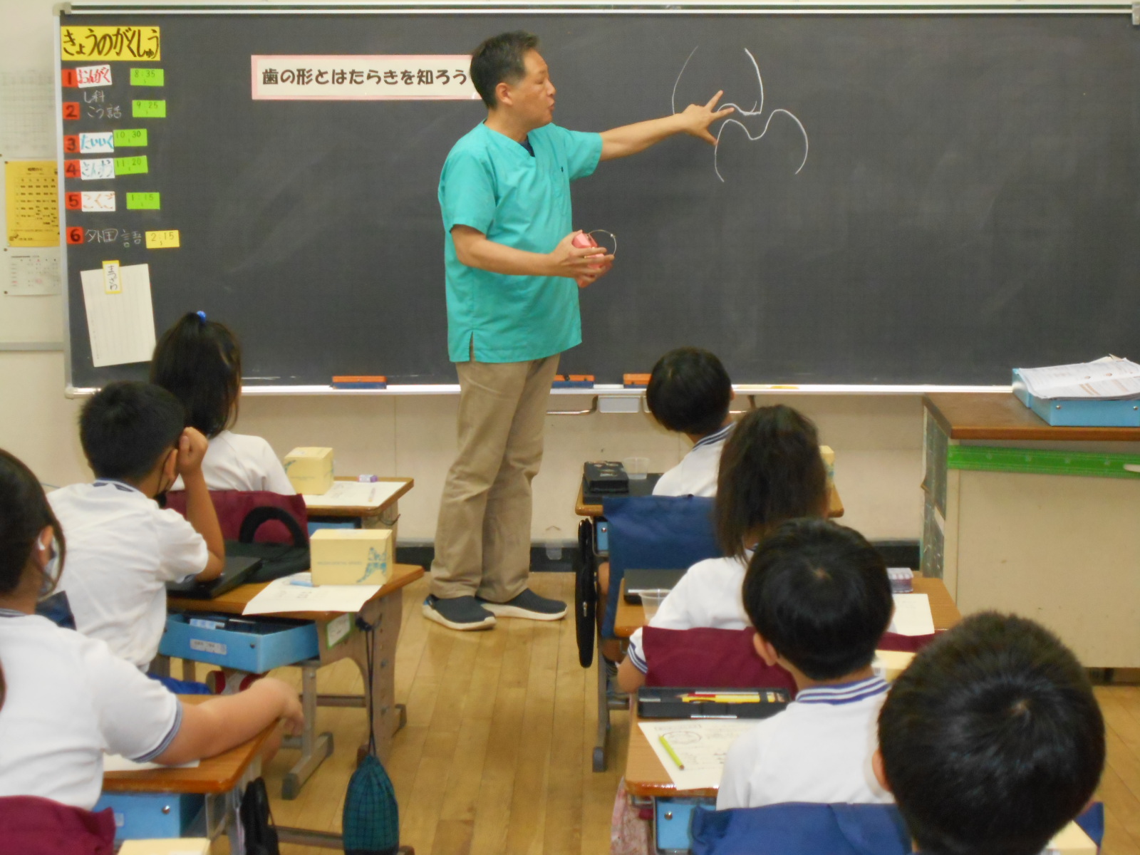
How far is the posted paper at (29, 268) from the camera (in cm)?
703.0
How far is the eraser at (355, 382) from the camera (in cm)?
675.5
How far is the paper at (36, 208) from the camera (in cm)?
700.1
